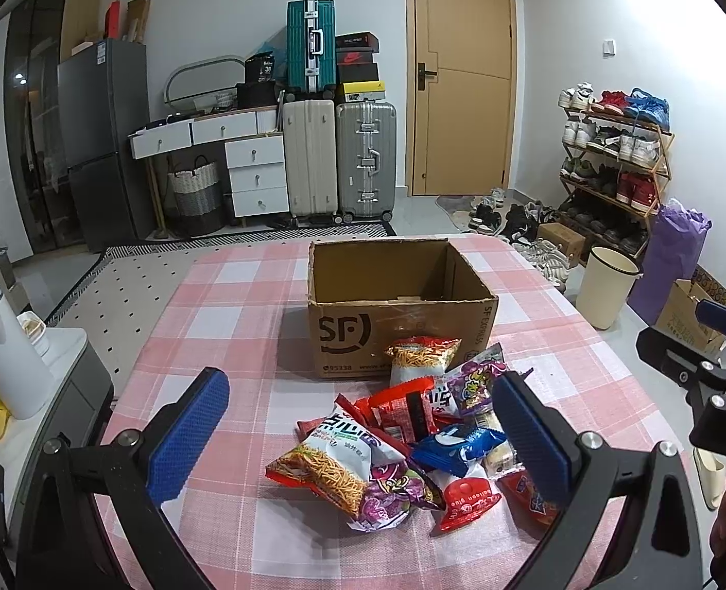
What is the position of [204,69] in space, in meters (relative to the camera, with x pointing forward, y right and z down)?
(1.736, -1.198, -1.683)

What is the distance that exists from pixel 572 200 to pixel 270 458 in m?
2.317

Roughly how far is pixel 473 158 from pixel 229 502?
9.928ft

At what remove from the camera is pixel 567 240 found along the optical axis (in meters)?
1.587

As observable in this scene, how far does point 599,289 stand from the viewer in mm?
1146

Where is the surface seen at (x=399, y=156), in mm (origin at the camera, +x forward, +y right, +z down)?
(2546, 317, -1181)

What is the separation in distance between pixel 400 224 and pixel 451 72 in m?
1.474

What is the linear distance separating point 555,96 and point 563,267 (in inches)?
60.74

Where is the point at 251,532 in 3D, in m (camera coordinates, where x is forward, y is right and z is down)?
(0.235, -0.109, 0.235)

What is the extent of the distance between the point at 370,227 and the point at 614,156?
1668 mm

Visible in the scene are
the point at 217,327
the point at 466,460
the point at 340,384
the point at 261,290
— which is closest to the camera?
the point at 466,460

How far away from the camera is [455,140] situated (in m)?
2.521

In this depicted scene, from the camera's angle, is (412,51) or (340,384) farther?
(412,51)

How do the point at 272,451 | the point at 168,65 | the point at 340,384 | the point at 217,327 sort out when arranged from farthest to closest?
the point at 168,65, the point at 217,327, the point at 340,384, the point at 272,451

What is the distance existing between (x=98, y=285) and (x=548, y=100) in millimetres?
3649

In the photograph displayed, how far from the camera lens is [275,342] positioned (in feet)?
1.555

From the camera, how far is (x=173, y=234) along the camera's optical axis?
2.070 metres

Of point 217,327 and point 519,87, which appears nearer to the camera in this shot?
point 217,327

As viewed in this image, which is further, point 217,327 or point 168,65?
point 168,65

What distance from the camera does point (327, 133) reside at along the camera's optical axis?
6.209 feet

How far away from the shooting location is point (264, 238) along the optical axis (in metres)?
2.037

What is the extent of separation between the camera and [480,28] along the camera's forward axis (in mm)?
1920

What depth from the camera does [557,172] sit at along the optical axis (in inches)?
82.24
